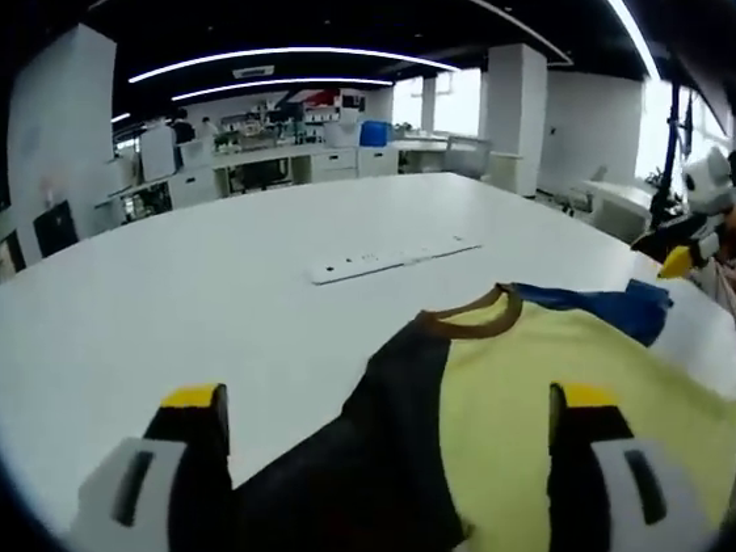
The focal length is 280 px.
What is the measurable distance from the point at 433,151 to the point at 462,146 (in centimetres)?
35.6

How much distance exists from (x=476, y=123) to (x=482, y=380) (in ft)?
17.349

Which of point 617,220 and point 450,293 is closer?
point 450,293

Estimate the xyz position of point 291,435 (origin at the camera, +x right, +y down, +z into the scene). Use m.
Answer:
(-0.058, 0.119, 0.177)

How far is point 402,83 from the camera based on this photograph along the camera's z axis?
5391mm

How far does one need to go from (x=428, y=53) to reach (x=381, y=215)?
17.182 feet

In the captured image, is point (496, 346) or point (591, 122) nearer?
point (496, 346)

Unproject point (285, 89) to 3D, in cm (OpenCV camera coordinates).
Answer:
(-186.5, -402.0, 484.6)

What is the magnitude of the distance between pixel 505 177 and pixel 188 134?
14.323ft

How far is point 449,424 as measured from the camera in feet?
0.583

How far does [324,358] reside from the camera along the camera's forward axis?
0.248 m

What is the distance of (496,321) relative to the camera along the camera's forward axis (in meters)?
0.275

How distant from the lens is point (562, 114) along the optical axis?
3.173 metres

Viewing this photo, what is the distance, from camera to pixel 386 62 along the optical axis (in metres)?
4.652

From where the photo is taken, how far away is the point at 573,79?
8.848 ft

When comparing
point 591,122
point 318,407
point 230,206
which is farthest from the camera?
point 591,122

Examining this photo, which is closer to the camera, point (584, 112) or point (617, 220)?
point (617, 220)

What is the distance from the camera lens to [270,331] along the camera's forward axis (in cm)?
28.0

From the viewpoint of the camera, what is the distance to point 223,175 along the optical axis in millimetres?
2094

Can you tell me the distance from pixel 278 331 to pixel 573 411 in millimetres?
269

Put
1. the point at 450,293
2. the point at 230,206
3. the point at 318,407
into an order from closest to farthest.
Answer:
the point at 318,407 < the point at 450,293 < the point at 230,206

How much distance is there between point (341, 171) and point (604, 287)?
2168 millimetres

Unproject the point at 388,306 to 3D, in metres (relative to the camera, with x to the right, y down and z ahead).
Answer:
(0.024, 0.035, 0.319)
